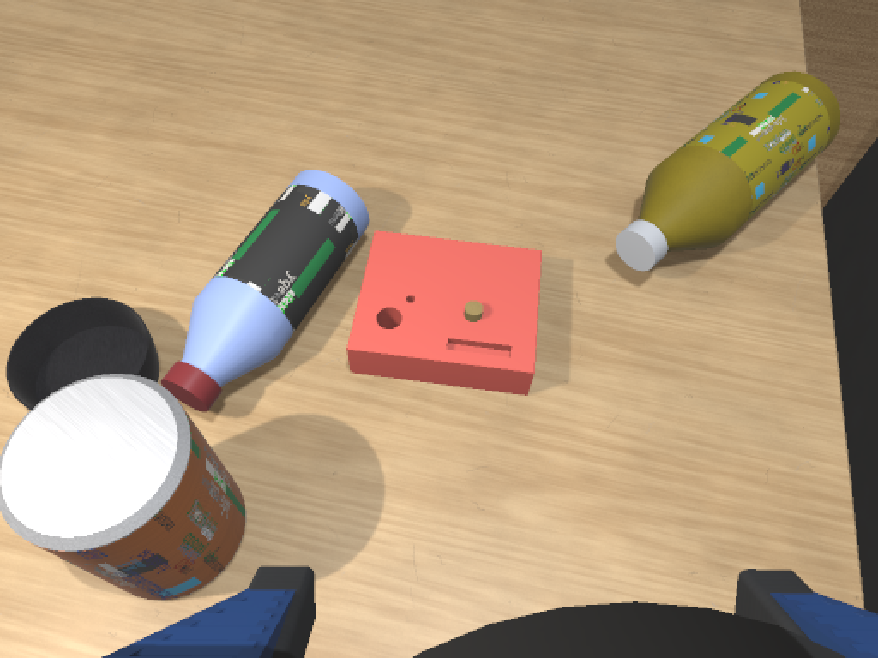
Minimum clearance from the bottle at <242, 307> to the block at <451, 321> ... 0.9 centimetres
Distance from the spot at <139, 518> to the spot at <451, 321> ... 20.2 centimetres
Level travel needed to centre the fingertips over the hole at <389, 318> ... 19.5 centimetres
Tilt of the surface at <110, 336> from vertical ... 90 degrees
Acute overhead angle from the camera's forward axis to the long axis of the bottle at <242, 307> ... 23 degrees
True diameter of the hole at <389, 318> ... 1.5 centimetres
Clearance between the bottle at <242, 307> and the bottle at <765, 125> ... 16.1 centimetres
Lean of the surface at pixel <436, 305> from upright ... 90 degrees
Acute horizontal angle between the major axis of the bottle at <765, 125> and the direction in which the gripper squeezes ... 44 degrees
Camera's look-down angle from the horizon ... 58 degrees
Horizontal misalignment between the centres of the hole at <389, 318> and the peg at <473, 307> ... 5.0 centimetres
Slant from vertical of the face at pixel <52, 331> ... 6 degrees
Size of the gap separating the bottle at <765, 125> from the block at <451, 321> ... 4.9 centimetres
